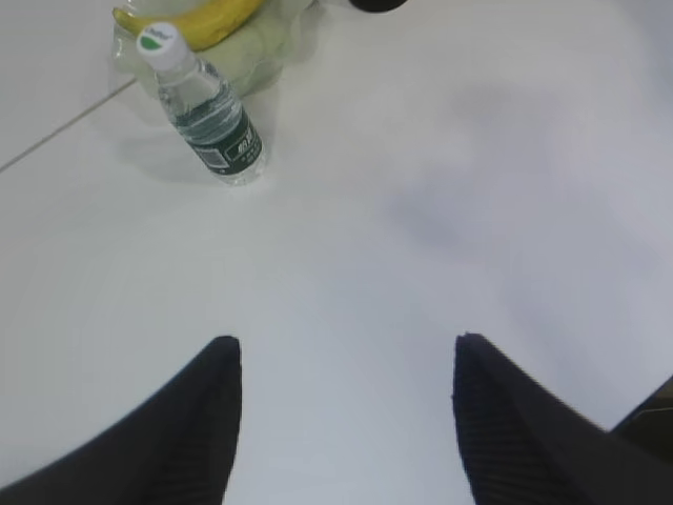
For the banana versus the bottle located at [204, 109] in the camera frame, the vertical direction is up.
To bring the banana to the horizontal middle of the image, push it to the right.
